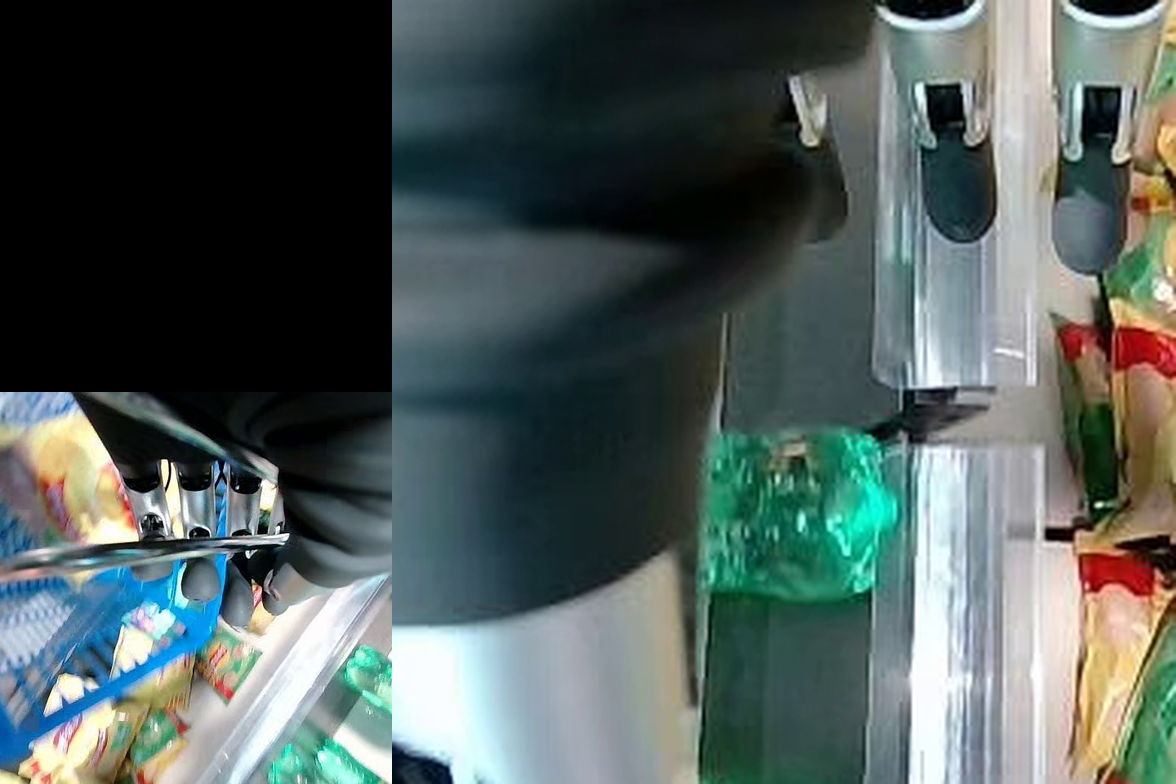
From where this photo was taken, how far away is point column 490, row 257, in centimeters?
Roughly 5.3 centimeters.
What is the depth value of point column 1161, row 271, in centimeters?
About 53.4 centimeters.
In the actual world, point column 493, row 539 is how far from point column 1161, row 271, in centimeters?
Approximately 53.5 centimeters.
